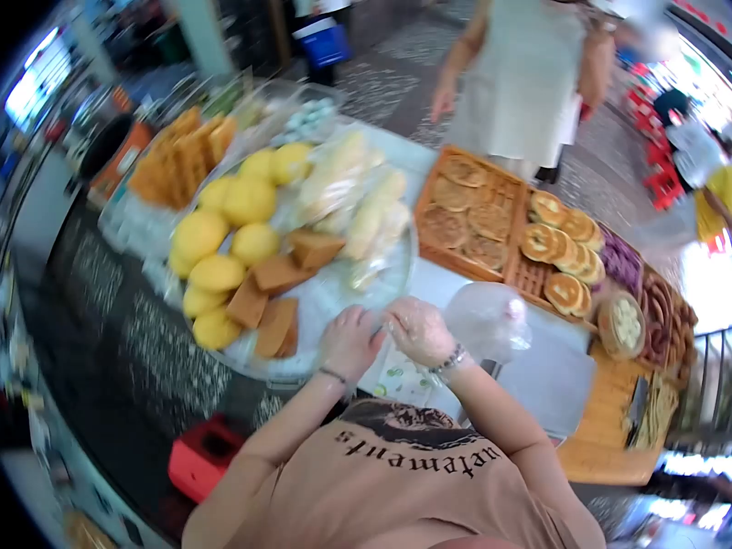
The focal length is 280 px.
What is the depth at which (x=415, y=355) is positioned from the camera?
0.36 m

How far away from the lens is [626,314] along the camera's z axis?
1.950 feet

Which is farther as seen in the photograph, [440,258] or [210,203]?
[440,258]

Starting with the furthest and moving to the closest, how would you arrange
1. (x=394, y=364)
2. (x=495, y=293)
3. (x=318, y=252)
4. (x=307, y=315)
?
(x=394, y=364) > (x=307, y=315) > (x=318, y=252) > (x=495, y=293)

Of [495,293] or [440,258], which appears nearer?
[495,293]

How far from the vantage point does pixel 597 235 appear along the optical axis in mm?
689

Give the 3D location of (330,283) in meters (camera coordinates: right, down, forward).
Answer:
(-0.069, 0.018, 0.545)

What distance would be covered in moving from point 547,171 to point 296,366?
1.06 m

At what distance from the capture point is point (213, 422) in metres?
1.26

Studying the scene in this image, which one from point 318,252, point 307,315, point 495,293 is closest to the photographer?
point 495,293

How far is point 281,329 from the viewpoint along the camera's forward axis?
1.494ft

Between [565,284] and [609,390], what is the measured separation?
0.42m

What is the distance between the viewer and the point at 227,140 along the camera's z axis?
1.928 ft

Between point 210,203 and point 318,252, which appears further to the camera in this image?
point 210,203

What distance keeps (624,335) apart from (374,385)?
2.569 feet

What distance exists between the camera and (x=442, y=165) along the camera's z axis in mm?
813

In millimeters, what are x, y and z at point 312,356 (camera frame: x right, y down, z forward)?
(-102, 152, 508)

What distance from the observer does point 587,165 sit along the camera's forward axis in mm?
1857

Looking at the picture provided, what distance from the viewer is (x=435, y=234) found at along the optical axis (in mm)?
736

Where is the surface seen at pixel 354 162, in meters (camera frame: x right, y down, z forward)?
(-0.023, -0.205, 0.488)

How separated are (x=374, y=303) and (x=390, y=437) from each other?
11.03 inches

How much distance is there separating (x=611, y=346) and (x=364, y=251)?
2.571 feet

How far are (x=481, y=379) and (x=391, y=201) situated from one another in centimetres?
34.3
